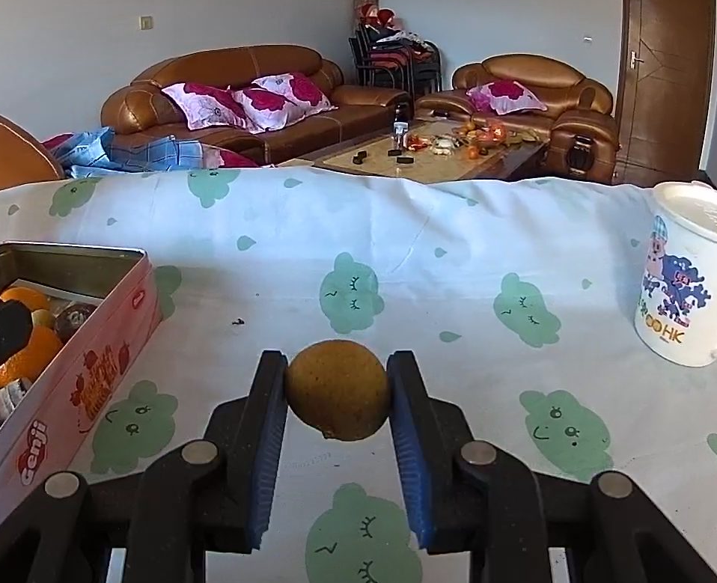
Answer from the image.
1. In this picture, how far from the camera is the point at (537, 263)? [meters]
0.32
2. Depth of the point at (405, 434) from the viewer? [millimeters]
97
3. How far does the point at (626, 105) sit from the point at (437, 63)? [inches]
72
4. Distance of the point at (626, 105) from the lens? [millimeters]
3392
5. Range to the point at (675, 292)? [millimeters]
236
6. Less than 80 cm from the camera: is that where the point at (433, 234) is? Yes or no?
yes
